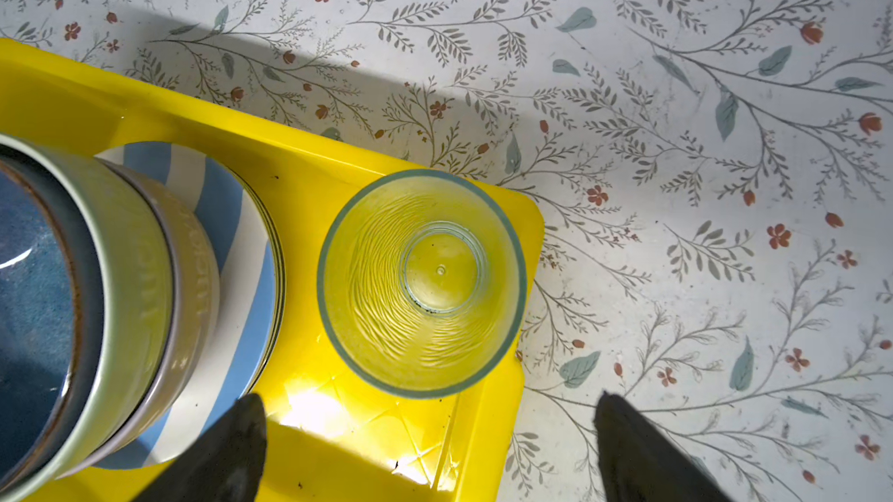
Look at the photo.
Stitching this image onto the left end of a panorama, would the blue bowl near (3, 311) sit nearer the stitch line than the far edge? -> no
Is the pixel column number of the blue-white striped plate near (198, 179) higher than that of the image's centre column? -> no
